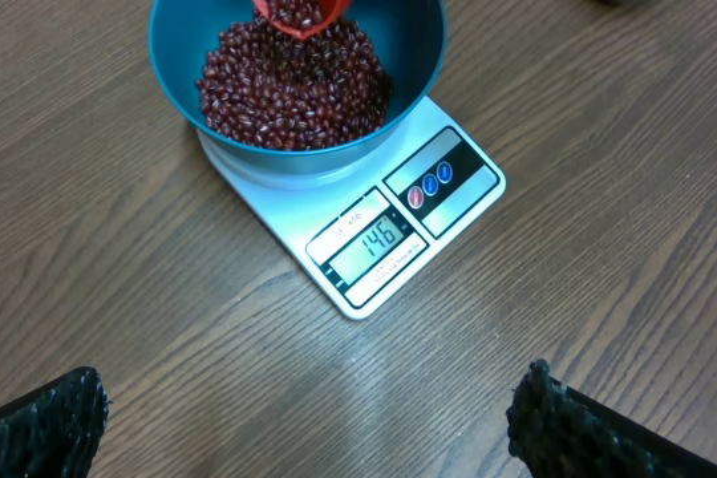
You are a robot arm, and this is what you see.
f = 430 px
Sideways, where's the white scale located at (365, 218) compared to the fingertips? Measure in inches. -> Right: 1.3 in.
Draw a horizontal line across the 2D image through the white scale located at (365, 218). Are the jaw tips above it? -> No.
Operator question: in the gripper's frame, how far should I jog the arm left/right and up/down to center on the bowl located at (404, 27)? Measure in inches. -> Right: 2.3 in, up: 2.9 in.
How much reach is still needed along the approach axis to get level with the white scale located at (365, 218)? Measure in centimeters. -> Roughly 20.0 cm.
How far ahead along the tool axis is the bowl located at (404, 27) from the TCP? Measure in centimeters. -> Roughly 24.4 cm.
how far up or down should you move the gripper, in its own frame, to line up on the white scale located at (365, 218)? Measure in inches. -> Down: 1.7 in.
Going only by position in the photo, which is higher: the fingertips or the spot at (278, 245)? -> The spot at (278, 245).
